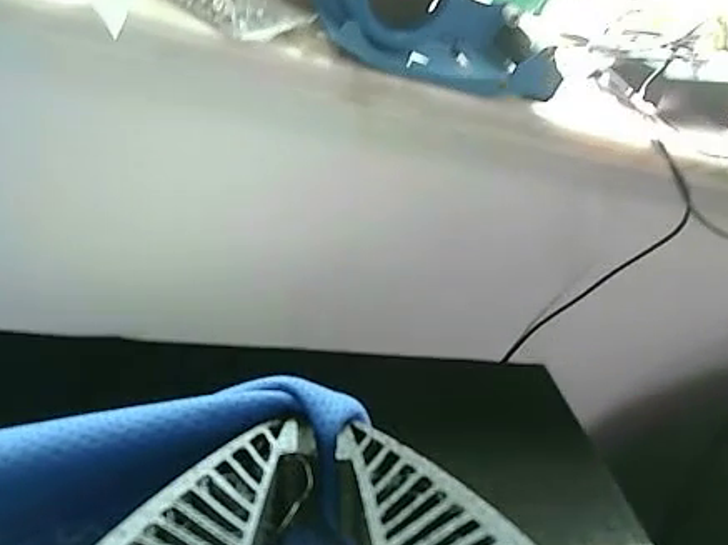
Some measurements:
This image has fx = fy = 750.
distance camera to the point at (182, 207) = 507 millimeters
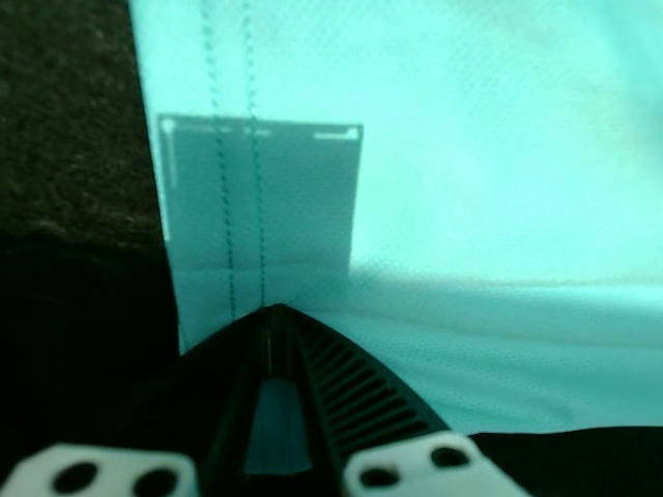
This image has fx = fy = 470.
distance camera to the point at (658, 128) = 120 millimeters
